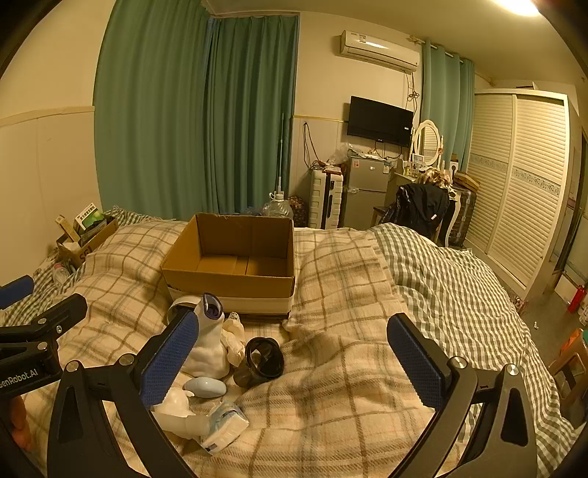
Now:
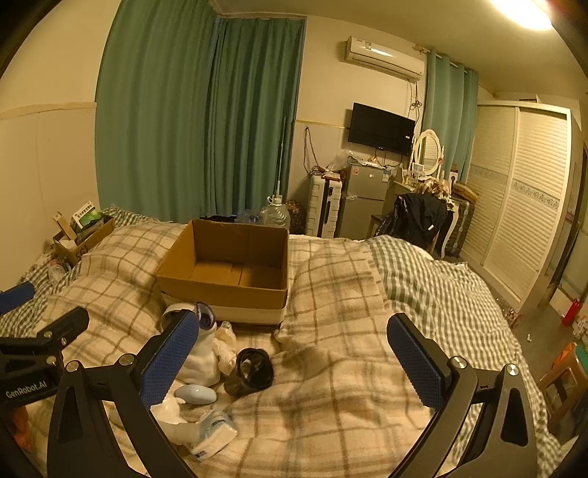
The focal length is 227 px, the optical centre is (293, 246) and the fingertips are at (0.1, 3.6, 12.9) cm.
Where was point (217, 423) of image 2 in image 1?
[228, 413]
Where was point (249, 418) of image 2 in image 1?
[261, 408]
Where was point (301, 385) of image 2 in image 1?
[313, 371]
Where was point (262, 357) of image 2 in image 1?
[272, 346]
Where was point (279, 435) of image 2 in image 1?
[292, 425]
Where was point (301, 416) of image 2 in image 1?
[314, 403]
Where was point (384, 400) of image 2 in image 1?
[398, 383]
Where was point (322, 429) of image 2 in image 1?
[335, 416]
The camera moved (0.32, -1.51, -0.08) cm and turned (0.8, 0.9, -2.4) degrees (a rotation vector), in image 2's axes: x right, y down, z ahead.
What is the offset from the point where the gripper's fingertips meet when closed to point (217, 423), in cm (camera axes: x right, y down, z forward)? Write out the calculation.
In image 1: (228, 413)
Lens distortion: too large to triangulate
Depth by eye ~ 16.0 cm
Right of the camera ~ -7.3 cm
Down from the camera ~ 17.0 cm
Offset = (right, down, depth) - fingertips = (-7.3, 17.0, 16.0) - (0.1, 3.6, 12.9) = (-7.4, 13.4, 3.1) cm
Is that point where the fingertips would close? no
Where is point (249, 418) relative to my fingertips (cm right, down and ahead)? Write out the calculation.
In image 1: (261, 408)
Lens distortion: too large to triangulate
Depth by eye ~ 19.5 cm
Right of the camera ~ -4.9 cm
Down from the camera ~ 19.0 cm
Offset = (right, down, depth) - fingertips = (-4.9, 19.0, 19.5) - (0.1, 3.6, 12.9) = (-5.0, 15.4, 6.6) cm
Is that point where the fingertips would close? no
